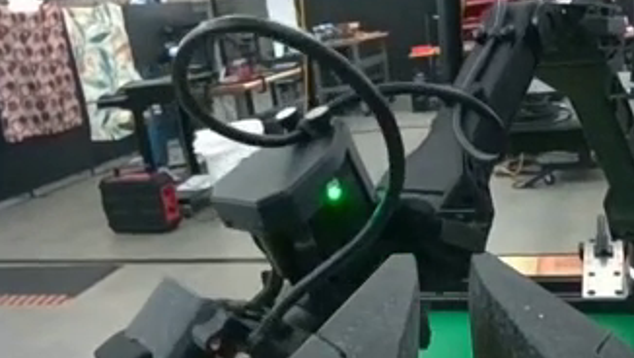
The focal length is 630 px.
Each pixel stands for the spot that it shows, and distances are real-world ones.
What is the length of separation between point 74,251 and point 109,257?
364 millimetres

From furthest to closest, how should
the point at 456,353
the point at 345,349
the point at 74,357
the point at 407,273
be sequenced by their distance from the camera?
the point at 74,357 → the point at 456,353 → the point at 407,273 → the point at 345,349

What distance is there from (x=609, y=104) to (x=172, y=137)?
4339 millimetres

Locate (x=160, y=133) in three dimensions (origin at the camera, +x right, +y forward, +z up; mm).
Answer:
(-1099, 4632, 327)

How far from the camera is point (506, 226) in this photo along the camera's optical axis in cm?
318.5

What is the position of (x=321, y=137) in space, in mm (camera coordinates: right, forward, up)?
(3, 322, 21)

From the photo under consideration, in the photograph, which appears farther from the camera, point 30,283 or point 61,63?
point 61,63

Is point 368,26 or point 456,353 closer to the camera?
point 456,353

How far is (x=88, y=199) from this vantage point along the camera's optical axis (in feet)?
17.455

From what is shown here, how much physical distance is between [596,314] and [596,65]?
0.332 m

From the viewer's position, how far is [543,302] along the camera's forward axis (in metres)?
0.081

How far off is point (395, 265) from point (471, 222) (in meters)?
0.287

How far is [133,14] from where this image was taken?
4341 mm

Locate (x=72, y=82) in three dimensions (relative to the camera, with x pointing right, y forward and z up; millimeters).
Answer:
(-2004, 5453, 801)

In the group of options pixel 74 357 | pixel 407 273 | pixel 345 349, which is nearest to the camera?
pixel 345 349

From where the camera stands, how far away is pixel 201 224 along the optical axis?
4.234 m

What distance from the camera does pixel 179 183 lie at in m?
4.476

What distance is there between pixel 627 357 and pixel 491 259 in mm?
35

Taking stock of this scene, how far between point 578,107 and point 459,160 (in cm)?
22.5

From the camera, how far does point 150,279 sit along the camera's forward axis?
11.346ft

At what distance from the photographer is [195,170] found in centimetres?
459.7

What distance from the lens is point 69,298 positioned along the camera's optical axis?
11.089 feet

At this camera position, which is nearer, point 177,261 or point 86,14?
point 177,261
